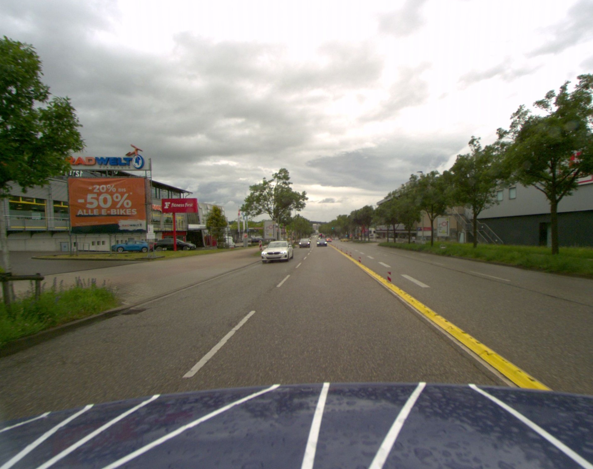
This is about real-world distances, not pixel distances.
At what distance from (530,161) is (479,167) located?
715cm

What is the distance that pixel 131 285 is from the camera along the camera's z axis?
11.2 metres

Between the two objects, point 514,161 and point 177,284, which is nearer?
point 177,284

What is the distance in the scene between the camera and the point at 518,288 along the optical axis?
27.6 feet

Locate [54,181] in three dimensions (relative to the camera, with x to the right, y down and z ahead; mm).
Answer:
(-4963, -1089, 6550)

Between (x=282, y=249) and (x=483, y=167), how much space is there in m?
15.1

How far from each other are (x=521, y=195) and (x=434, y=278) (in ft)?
107

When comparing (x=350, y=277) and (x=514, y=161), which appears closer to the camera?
(x=350, y=277)

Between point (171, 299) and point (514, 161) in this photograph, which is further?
point (514, 161)

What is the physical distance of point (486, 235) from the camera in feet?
135

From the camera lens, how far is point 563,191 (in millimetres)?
13549

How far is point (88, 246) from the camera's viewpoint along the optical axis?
36518mm

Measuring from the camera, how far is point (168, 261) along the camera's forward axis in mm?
21097

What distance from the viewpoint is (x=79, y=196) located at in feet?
69.5

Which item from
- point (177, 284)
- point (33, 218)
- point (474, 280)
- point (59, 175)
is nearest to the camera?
point (59, 175)

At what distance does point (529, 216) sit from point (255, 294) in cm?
3794

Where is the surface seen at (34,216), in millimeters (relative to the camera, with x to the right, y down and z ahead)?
(-24963, -1680, 30500)

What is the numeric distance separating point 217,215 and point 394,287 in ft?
106

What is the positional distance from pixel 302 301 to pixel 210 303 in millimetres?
2504

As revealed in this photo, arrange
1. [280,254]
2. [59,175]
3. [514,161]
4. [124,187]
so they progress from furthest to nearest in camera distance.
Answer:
[124,187] → [280,254] → [514,161] → [59,175]

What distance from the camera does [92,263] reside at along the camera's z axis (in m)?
19.0

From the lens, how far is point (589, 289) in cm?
814

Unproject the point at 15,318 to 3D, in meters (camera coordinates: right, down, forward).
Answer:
(-4.78, 1.45, 5.44)
